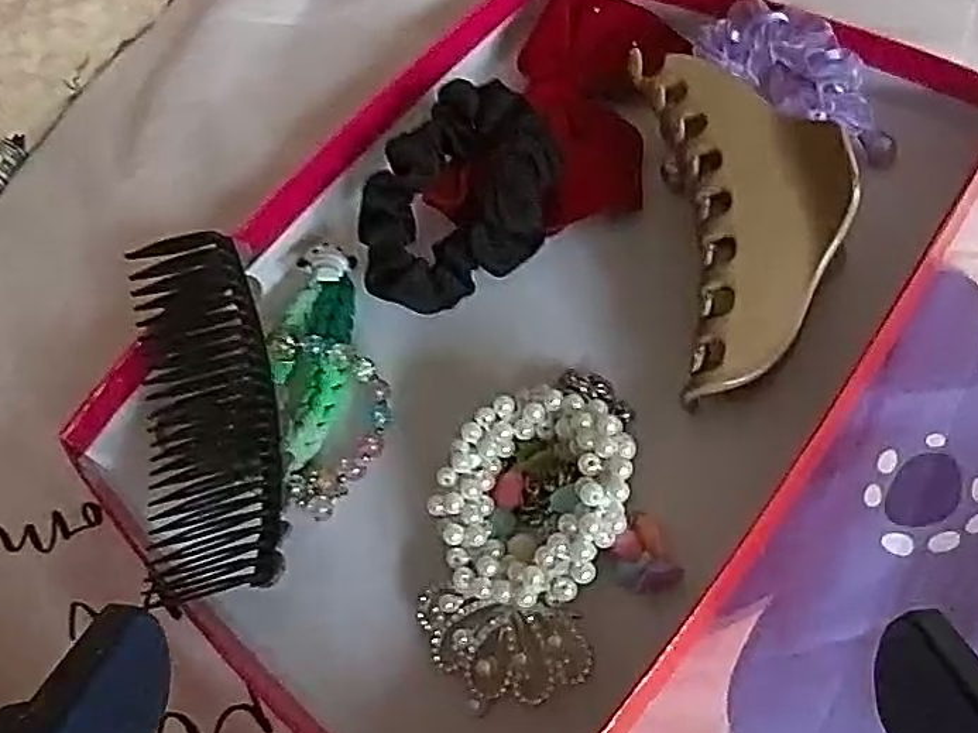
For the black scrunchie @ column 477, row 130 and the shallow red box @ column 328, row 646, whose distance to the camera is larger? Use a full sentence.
For the black scrunchie @ column 477, row 130 versus the shallow red box @ column 328, row 646, the deeper object is the black scrunchie.
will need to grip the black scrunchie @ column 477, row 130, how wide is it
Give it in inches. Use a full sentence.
Side to side, the width of the black scrunchie @ column 477, row 130 is about 3.3 inches.
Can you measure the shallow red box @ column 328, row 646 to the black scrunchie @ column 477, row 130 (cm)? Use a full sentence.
The distance of the shallow red box @ column 328, row 646 from the black scrunchie @ column 477, row 130 is about 17.6 centimeters.
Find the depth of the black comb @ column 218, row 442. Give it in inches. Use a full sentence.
Measured from the camera, the black comb @ column 218, row 442 is 10.3 inches away.
